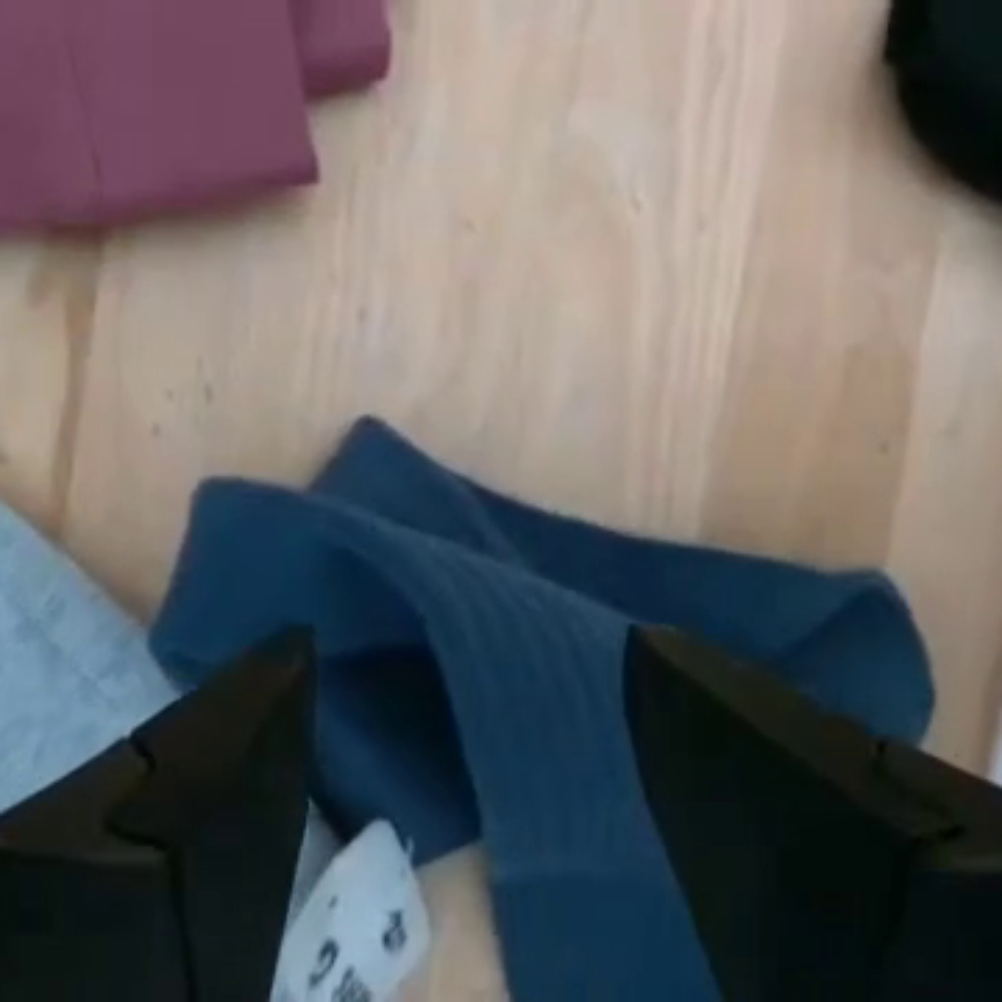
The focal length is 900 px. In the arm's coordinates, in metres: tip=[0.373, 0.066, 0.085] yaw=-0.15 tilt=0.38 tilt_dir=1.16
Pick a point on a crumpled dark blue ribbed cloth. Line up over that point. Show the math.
Crumpled dark blue ribbed cloth: at (558, 669)
Spot straight below the gripper: (427, 630)
Error right in the image ≈ 0.025 m
Error up in the image ≈ -0.008 m
Image right, in the arm's axes = (cos(yaw), sin(yaw)) = (cos(-0.15), sin(-0.15)) = (0.989, -0.149)
Image up, in the arm's axes = (-sin(yaw), cos(yaw)) = (0.149, 0.989)
Move = error right × image right + error up × image up = 0.025 × (0.989, -0.149) + (-0.008) × (0.149, 0.989) = (0.024, -0.012) m
Target = tip + move = (0.373, 0.066) + (0.024, -0.012) = (0.397, 0.054) m
Length of the move = √(0.024² + (-0.012)²) = 0.027 m
Lined up before the move (within 0.02 m)? 0.027 ≥ 0.02, so no
